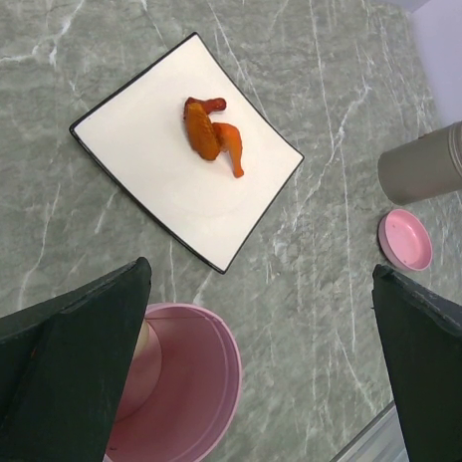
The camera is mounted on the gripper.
**From the camera's point of view, which is nearer: the pink cup seen at (184, 417) or the white square plate seen at (133, 133)?**
pink cup

